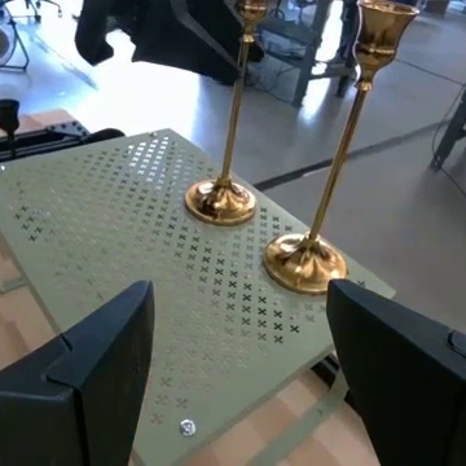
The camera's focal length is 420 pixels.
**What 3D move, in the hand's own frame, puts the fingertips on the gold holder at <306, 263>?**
0.063 meters to the right, 0.082 meters down, 0.200 meters forward.

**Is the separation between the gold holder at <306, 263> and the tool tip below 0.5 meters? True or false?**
True.

